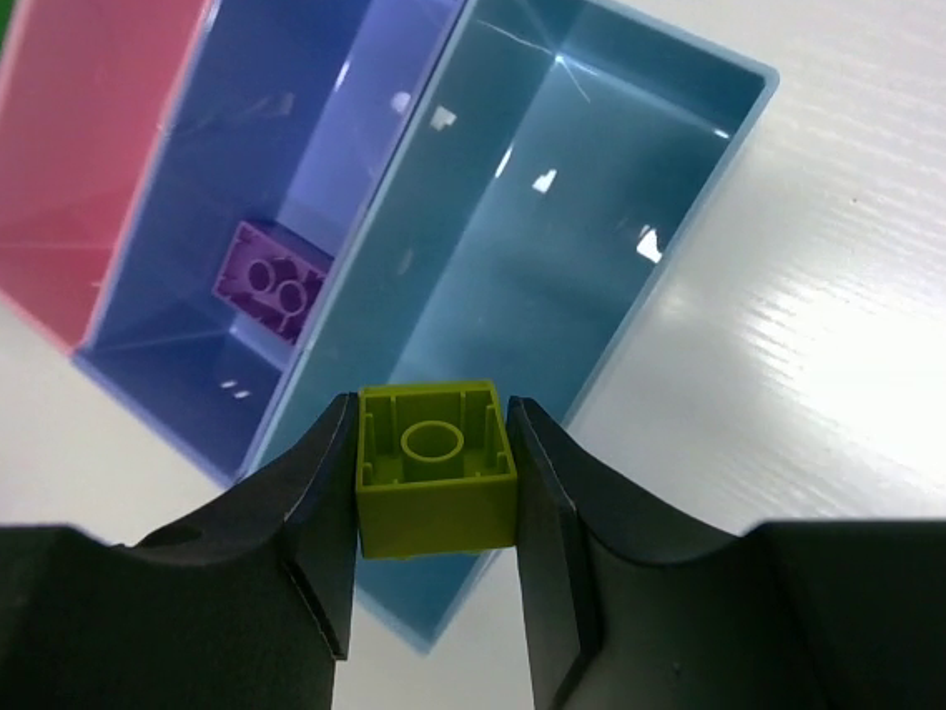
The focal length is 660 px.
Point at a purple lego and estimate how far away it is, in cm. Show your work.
Location: (268, 281)
Edges: (251, 317), (289, 237)
Size in pixels = sqrt((289 - 251)^2 + (317 - 237)^2) = 89 px
Actual size: about 3.4 cm
Distance = focal length * actual size / size in pixels = 660 * 3.4 / 89 = 25.2 cm
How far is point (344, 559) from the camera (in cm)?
11.1
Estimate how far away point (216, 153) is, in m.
0.219
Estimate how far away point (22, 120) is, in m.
0.234
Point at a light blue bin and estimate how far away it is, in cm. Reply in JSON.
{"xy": [572, 128], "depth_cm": 21.9}
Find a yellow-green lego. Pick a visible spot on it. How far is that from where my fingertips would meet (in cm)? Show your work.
Where the fingertips would meet: at (437, 414), depth: about 14.9 cm
Yellow-green lego: at (434, 468), depth: about 12.5 cm
Ahead = object depth - fingertip depth = 12.5 - 14.9 = -2.4 cm
Right of the fingertips: about 0.0 cm
Down from the fingertips: about 0.7 cm
Total distance = sqrt(ahead^2 + right^2 + down^2) = sqrt((-2.4)^2 + 0.0^2 + 0.7^2) = 2.5 cm
